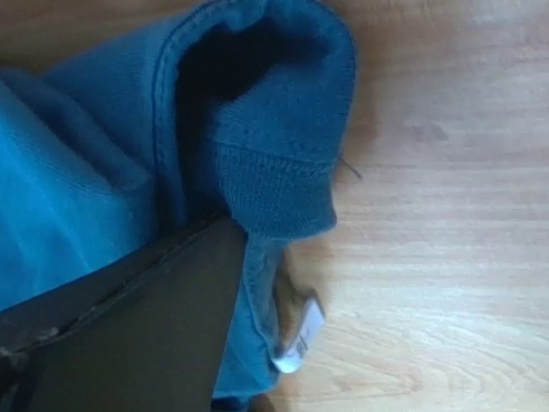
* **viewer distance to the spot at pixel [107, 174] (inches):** 6.0
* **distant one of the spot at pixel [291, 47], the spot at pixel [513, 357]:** spot at pixel [513, 357]
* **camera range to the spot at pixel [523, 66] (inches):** 4.9
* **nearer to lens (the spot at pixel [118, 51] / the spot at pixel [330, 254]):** spot at pixel [118, 51]
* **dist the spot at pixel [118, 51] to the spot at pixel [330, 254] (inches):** 3.0
